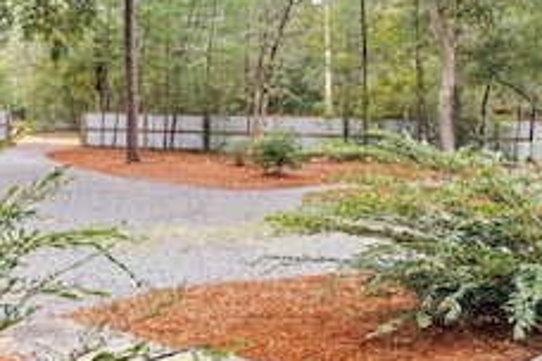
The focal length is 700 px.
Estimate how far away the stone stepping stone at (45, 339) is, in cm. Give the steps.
Edge pixels: (7, 337), (91, 337)
Real size: about 35.4 cm
Apparent size = 91 - 7 = 84 px
Depth = focal length * real size / apparent size = 700 * 35.4 / 84 = 295.0 cm
